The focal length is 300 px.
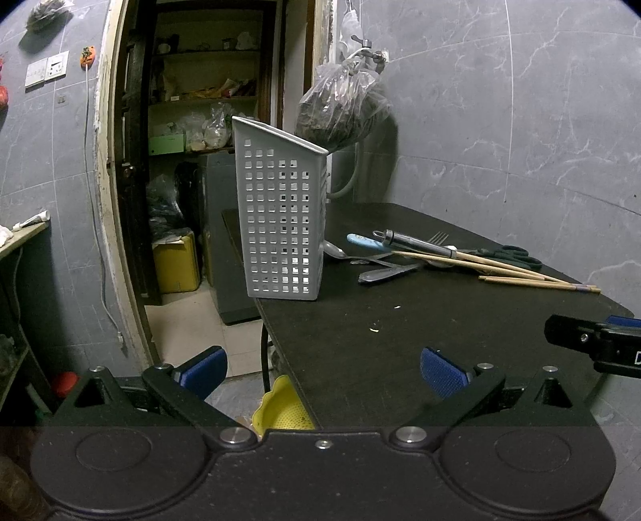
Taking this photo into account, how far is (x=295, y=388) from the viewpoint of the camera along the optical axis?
18.9 cm

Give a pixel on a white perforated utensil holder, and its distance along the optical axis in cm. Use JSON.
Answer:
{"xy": [281, 217], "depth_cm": 25.8}

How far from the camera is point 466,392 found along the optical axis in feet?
0.252

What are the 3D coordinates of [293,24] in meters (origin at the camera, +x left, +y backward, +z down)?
(0.202, -1.386, -1.620)

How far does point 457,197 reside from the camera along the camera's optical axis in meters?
0.618

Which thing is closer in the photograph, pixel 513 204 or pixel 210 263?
pixel 513 204

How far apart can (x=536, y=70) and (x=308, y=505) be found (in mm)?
647

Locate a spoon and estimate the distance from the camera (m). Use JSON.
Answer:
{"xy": [335, 251], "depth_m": 0.388}

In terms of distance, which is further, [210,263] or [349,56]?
[210,263]

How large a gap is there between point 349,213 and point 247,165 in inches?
17.93

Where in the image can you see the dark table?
(421, 341)

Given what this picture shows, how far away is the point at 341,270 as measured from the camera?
14.50 inches

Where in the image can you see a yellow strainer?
[287, 409]

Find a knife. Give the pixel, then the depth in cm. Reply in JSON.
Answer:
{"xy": [387, 273], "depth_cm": 34.6}

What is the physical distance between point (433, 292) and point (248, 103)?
2.074 m

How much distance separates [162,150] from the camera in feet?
5.365

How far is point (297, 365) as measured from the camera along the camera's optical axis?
20.8 centimetres

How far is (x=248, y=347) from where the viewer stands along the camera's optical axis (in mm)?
1365

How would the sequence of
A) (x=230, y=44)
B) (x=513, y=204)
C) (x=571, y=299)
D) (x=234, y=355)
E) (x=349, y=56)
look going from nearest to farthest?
(x=571, y=299), (x=513, y=204), (x=349, y=56), (x=234, y=355), (x=230, y=44)

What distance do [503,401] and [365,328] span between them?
173 millimetres

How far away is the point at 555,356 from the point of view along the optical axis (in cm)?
20.9

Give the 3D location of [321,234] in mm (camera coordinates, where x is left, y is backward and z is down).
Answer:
(4, -280, -42)
